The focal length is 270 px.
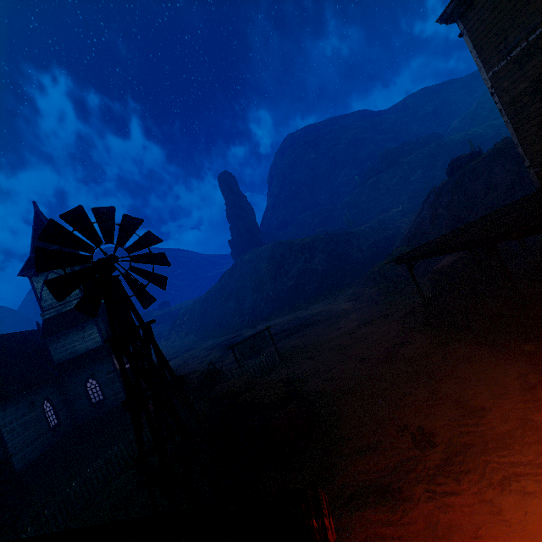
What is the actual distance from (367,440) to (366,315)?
45.0 ft

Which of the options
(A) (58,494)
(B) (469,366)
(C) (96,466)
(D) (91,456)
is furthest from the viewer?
(D) (91,456)

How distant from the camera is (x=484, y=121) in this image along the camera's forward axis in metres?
66.4

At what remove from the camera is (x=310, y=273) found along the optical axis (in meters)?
44.9

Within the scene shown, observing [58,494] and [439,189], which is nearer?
[58,494]

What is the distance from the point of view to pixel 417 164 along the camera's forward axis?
6228cm

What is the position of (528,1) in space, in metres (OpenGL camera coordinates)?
(8.18, 8.58, -8.62)

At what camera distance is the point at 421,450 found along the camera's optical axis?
252 inches

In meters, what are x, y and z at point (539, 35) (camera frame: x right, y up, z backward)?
(8.58, 7.53, -8.68)

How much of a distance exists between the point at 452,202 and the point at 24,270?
3873 centimetres

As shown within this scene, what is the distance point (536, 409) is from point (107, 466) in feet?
49.9

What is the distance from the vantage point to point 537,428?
224 inches

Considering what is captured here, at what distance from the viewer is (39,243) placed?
894 inches

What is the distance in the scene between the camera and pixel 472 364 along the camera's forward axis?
8820mm

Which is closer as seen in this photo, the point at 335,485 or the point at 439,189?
the point at 335,485

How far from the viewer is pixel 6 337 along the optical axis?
23500 mm

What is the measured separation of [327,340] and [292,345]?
3.32 metres

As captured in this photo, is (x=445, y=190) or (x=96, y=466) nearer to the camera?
(x=96, y=466)

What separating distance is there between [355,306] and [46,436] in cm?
2496

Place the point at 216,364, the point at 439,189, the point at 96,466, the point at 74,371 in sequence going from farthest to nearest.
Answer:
the point at 439,189 > the point at 216,364 > the point at 74,371 > the point at 96,466

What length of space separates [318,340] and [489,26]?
17226 millimetres

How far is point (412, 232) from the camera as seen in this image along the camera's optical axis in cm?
3200

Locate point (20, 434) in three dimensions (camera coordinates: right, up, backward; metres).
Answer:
(-14.79, -9.68, -16.02)
